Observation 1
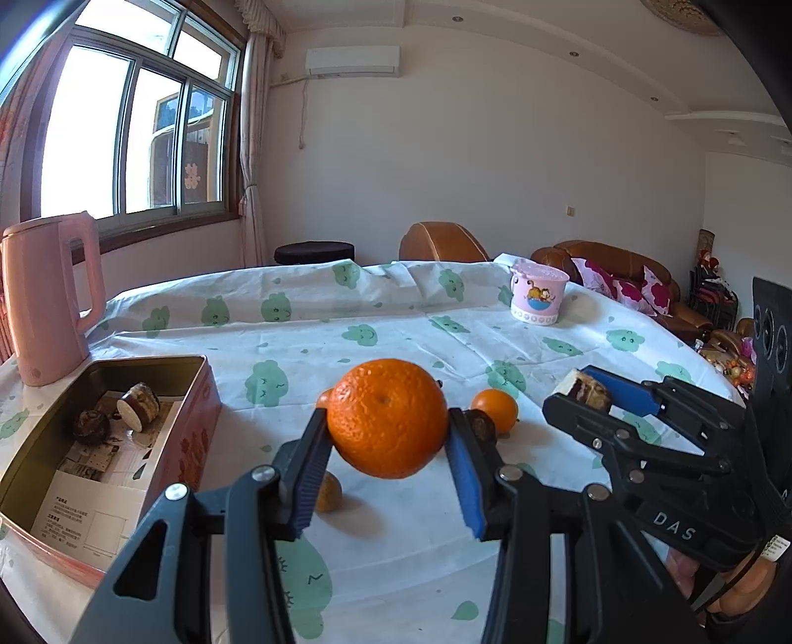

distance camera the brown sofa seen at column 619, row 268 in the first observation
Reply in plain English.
Roughly 86.5 in.
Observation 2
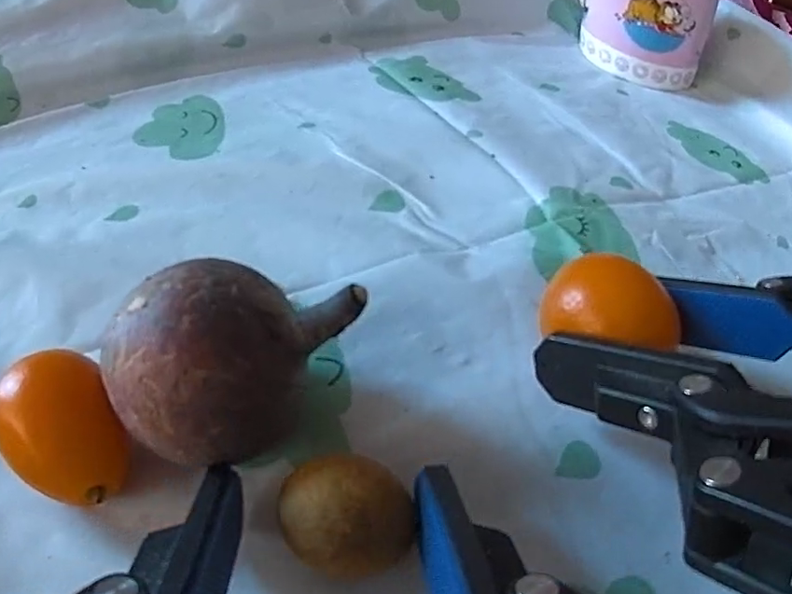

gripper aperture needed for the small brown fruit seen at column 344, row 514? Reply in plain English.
Probably around 1.1 in.
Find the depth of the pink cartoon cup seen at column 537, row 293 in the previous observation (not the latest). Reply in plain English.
Roughly 16.8 in from the viewpoint.
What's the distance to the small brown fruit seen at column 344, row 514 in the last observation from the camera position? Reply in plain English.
4.2 in.
